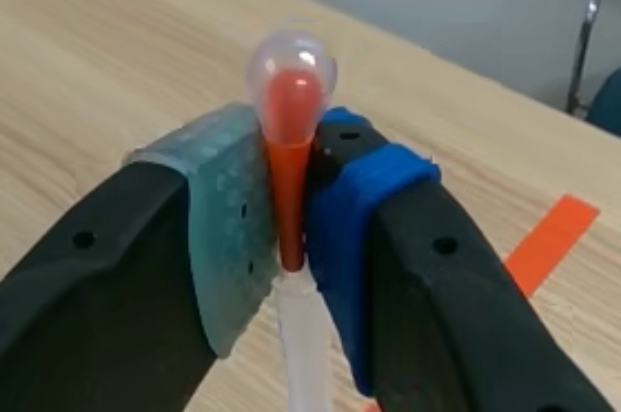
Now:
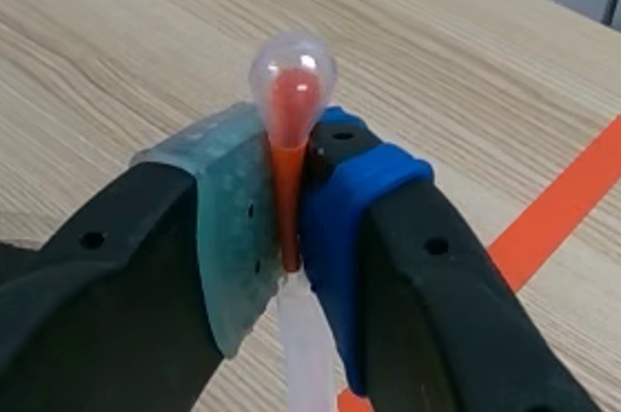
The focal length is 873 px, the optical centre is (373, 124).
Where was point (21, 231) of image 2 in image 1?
hidden
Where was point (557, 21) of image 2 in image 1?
[510, 104]
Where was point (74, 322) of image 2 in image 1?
on the gripper
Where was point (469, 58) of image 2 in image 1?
[427, 146]
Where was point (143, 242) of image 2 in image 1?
on the gripper
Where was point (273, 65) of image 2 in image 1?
moved
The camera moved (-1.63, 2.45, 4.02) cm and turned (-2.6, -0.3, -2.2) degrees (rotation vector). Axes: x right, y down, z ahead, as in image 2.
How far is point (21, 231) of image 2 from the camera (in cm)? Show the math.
In image 1: hidden, so can't triangulate
Estimated depth ≈ 31.5 cm
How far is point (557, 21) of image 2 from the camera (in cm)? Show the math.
In image 1: (510, 104)
Lens distortion: small
Without the rotation = (510, 104) rotated by (2.6, 0.3, 2.2) degrees = (516, 70)
Disparity in y = 70 - 21 = 49 px
Pixels from centre = 70 - 124 = -54 px
Depth = (focal length · move down - pixels from centre · move ahead) / disparity = (873 · 2.45 - (-54) · 4.02) / 49 = (2138.85 - (-217.08)) / 49 = 2355.93 / 49 = 48.1 cm
